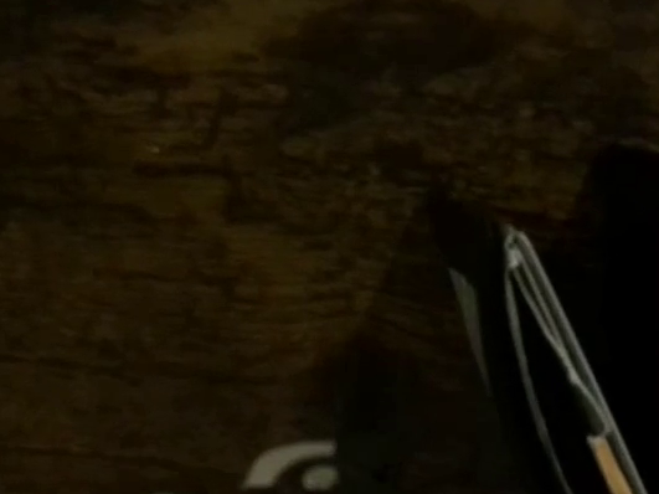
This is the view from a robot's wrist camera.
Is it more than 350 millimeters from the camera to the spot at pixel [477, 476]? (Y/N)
N

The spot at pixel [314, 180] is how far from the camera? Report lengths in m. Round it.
Looks like 0.25 meters.

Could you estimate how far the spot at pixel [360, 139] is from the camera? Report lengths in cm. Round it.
Looks like 25 centimeters.

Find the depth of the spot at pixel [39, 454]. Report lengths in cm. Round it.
Somewhere near 28 centimeters.

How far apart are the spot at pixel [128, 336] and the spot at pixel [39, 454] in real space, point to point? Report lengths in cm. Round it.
5 centimeters or so.

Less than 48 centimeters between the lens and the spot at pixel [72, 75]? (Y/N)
Y

